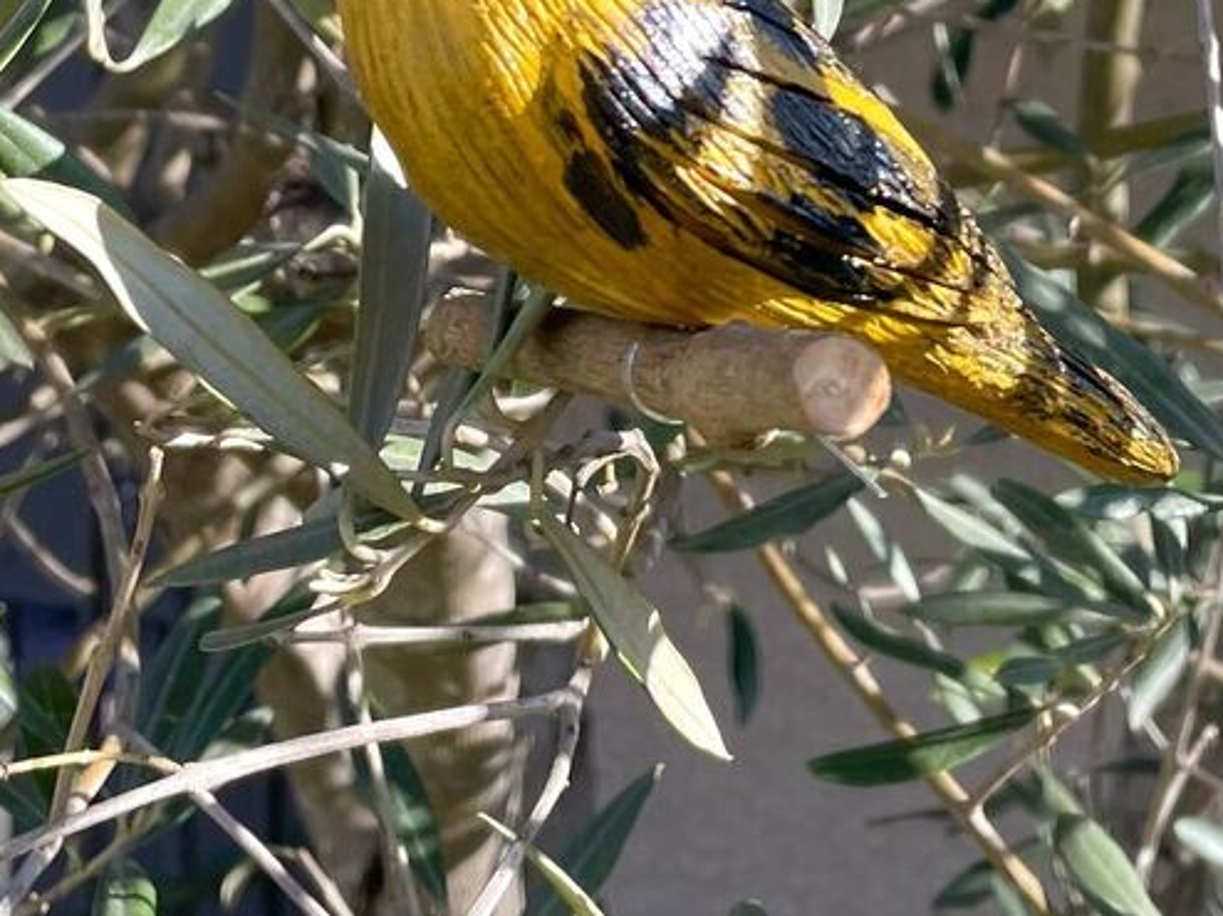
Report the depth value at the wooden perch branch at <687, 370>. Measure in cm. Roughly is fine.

41

